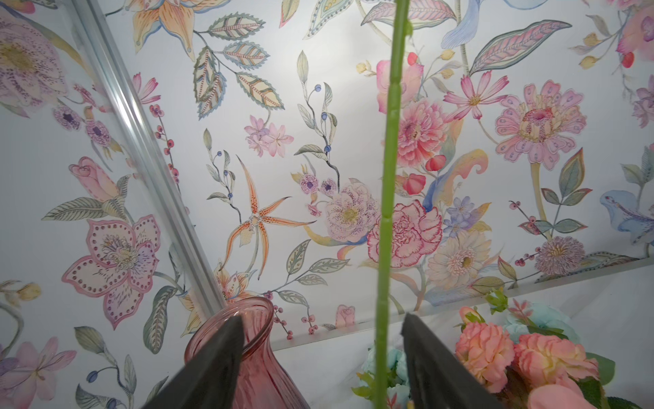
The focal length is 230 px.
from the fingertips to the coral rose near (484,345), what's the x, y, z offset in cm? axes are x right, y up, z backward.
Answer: [17.4, -9.7, -15.2]
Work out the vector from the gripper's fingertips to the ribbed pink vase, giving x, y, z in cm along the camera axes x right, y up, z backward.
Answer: [-6.4, -14.6, -16.0]
